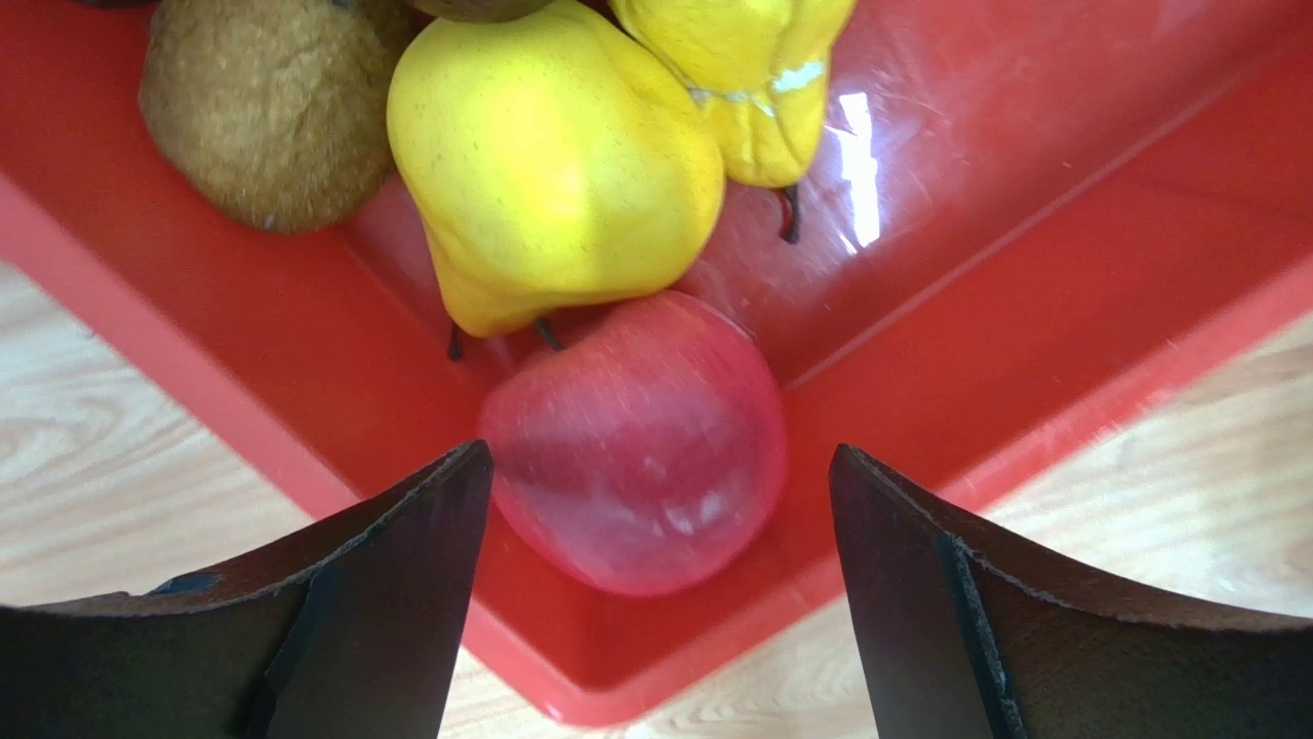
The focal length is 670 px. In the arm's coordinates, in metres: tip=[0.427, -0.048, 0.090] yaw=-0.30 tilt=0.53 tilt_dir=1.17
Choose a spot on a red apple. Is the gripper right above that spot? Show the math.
Red apple: at (631, 427)
Spot straight below the gripper: (662, 460)
Gap right in the image ≈ -0.006 m
Gap up in the image ≈ 0.007 m
Image right, in the arm's axes = (cos(yaw), sin(yaw)) = (cos(-0.30), sin(-0.30)) = (0.955, -0.296)
Image up, in the arm's axes = (-sin(yaw), cos(yaw)) = (0.296, 0.955)
Move = gap right × image right + gap up × image up = -0.006 × (0.955, -0.296) + 0.007 × (0.296, 0.955) = (-0.004, 0.008) m
Target = tip + move = (0.427, -0.048) + (-0.004, 0.008) = (0.423, -0.040) m
Distance to move = √((-0.004)² + 0.008²) = 0.009 m
Lined up (within 0.02 m)? 0.009 < 0.02, so yes
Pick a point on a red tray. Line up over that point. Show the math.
Red tray: at (1055, 249)
Spot straight below the gripper: (662, 460)
Gap right in the image ≈ 0.116 m
Gap up in the image ≈ 0.039 m
Image right, in the arm's axes = (cos(yaw), sin(yaw)) = (cos(-0.30), sin(-0.30)) = (0.955, -0.296)
Image up, in the arm's axes = (-sin(yaw), cos(yaw)) = (0.296, 0.955)
Move = gap right × image right + gap up × image up = 0.116 × (0.955, -0.296) + 0.039 × (0.296, 0.955) = (0.122, 0.003) m
Target = tip + move = (0.427, -0.048) + (0.122, 0.003) = (0.549, -0.045) m
Distance to move = √(0.122² + 0.003²) = 0.122 m
Lined up before the move (within 0.02 m)? 0.122 ≥ 0.02, so no
